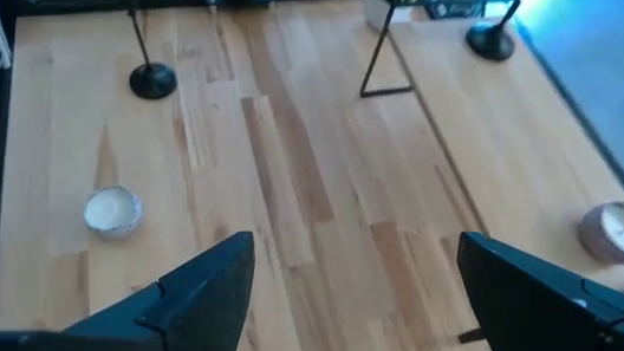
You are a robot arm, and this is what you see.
(1) Work out how far the spot at [280, 52] is from the camera's viewpoint.
A: 0.67 m
B: 0.99 m
Solution: A
(2) Taking 0.3 m as the threshold, is the spot at [249, 70] beyond it from the camera?
A: No
B: Yes
Solution: B
(3) Which of the spot at [423, 32] or the spot at [170, 278] is the shorter distance from the camera?
A: the spot at [423, 32]
B: the spot at [170, 278]
Solution: B
(4) Depth to the spot at [617, 164], please.
A: 1.10 m
B: 2.87 m
C: 4.64 m
D: 1.78 m
Solution: D
